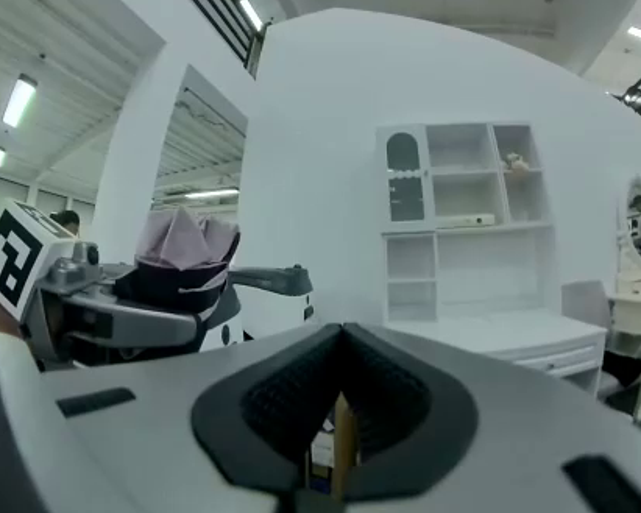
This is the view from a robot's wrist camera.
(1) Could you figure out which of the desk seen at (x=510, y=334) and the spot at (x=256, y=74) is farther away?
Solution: The more distant is the spot at (x=256, y=74).
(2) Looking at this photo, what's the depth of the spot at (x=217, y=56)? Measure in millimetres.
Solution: That's 1331 millimetres.
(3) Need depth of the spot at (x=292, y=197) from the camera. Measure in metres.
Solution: That's 1.670 metres.
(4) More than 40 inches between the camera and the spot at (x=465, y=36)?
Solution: Yes
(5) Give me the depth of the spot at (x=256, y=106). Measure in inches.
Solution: Roughly 72.0 inches.
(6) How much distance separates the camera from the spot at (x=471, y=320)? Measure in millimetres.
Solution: Somewhere near 1164 millimetres.
